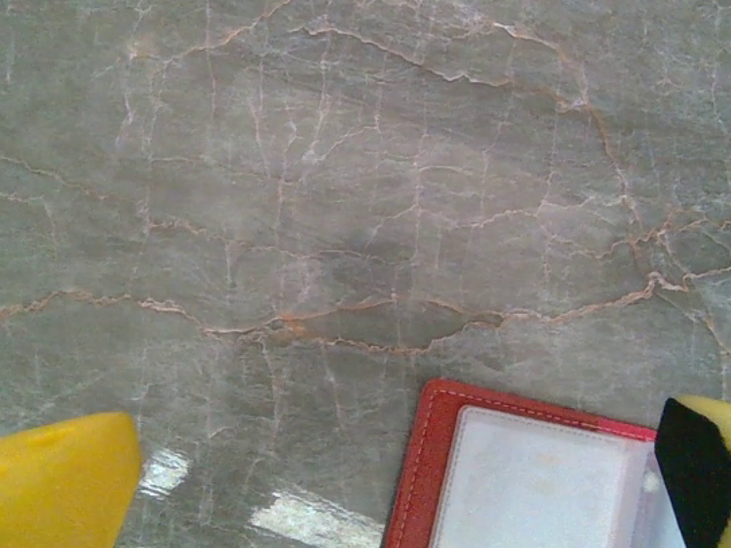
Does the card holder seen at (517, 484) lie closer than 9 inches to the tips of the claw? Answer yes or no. yes
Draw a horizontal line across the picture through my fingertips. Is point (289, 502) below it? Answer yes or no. yes
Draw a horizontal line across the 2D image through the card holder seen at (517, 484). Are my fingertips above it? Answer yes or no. yes
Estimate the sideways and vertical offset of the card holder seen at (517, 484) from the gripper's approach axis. right: 1.6 inches / down: 3.1 inches
